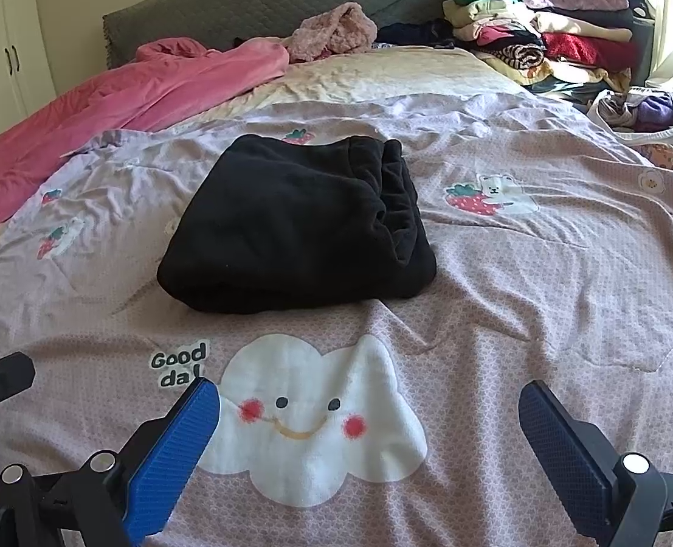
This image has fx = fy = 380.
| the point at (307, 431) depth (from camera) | 7.5 inches |
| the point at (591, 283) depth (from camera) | 9.3 inches |
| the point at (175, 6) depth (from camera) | 65.6 inches |
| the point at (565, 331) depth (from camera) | 8.0 inches |
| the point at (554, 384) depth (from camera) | 6.9 inches |
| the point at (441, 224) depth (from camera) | 12.6 inches |
